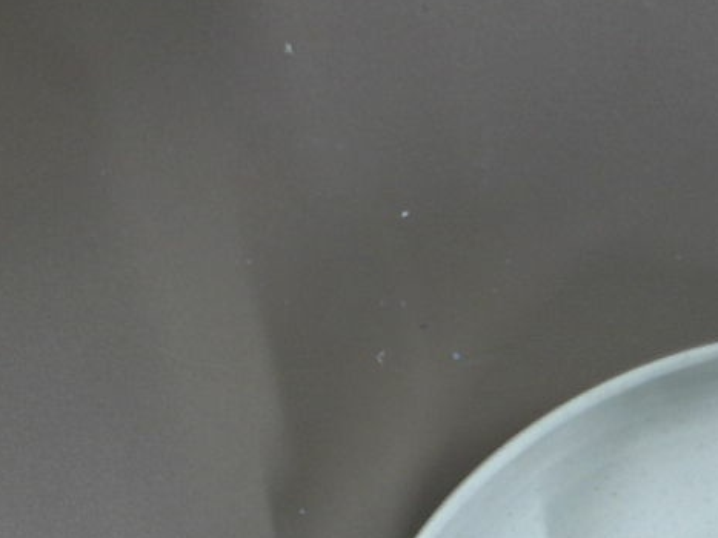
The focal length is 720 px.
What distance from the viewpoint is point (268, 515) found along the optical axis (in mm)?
170

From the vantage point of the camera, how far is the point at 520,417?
6.81 inches

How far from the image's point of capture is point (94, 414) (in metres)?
0.165

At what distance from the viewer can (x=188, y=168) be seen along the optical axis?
16.3 centimetres

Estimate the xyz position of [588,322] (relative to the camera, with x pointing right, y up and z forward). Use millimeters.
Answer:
(54, -13, 173)

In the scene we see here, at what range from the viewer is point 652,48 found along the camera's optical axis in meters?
0.169

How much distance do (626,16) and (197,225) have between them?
108mm

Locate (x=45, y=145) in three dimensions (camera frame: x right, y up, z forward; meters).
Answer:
(-0.071, 0.028, 0.160)

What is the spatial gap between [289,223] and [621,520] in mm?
106

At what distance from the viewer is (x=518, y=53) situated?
0.548 feet

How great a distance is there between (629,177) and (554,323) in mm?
38

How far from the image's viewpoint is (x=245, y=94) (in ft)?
0.533

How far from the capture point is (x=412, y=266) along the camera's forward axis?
16.8 centimetres

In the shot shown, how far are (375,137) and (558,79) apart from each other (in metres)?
0.043

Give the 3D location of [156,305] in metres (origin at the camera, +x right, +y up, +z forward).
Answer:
(-0.047, -0.008, 0.164)

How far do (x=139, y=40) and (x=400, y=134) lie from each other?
6.2 centimetres

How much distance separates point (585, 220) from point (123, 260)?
0.352 feet

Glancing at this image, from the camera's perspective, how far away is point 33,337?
0.532 ft
